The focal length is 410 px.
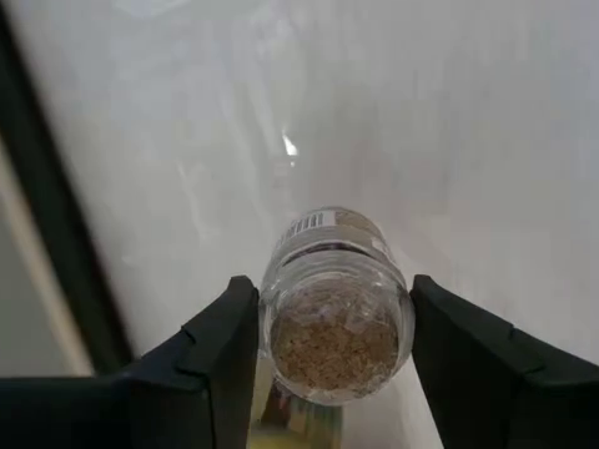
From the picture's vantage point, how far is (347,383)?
0.086 m

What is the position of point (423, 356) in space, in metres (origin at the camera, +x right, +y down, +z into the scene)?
(0.028, 0.030, 0.091)

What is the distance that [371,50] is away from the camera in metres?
0.195

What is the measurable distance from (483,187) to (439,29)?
79 mm

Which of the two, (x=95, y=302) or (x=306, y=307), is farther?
(x=95, y=302)

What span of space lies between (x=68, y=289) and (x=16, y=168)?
0.234 feet

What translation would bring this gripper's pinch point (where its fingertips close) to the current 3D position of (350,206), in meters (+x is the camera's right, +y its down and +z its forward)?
(0.018, -0.030, 0.102)

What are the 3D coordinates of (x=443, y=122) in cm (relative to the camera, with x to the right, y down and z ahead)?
(7.0, -5.0, 19.8)

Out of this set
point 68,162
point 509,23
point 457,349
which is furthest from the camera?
point 68,162

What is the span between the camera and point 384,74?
19.6 centimetres

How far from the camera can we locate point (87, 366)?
9.19 inches

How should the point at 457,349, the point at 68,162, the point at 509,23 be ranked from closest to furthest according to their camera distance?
the point at 457,349
the point at 509,23
the point at 68,162

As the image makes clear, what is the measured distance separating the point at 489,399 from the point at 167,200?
7.54 inches

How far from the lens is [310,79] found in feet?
0.657

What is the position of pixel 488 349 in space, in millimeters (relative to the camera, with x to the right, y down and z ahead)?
(31, 20, 66)

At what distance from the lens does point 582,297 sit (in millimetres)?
210

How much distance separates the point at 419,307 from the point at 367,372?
19 mm

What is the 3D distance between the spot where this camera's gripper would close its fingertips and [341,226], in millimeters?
20

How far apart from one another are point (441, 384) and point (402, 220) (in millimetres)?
135

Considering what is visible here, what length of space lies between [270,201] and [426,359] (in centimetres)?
14.0

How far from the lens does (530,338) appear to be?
7.0 centimetres

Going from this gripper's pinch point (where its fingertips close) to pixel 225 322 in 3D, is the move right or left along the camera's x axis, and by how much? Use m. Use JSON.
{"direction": "left", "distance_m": 0.023}

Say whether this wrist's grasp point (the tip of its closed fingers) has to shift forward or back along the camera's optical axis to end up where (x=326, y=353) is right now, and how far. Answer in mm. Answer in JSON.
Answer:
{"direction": "back", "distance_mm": 24}

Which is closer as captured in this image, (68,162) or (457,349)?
(457,349)

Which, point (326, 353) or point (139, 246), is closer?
point (326, 353)

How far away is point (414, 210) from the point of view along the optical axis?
8.23 inches

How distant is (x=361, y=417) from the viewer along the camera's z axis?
0.784 feet
